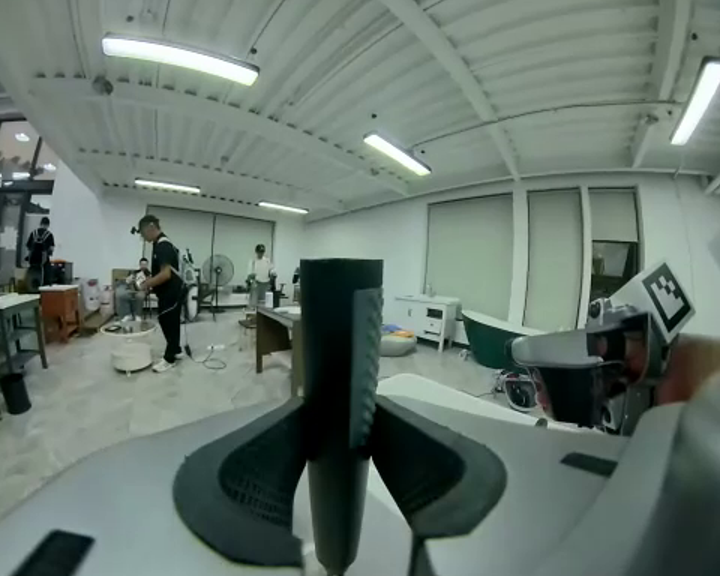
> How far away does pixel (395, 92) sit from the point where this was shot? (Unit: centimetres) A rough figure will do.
Roughly 180 cm.
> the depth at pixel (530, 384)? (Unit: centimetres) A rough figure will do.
Roughly 192 cm.
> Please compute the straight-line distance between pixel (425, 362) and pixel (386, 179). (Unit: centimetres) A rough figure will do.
Roughly 297 cm.
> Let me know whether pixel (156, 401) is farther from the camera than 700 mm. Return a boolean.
True
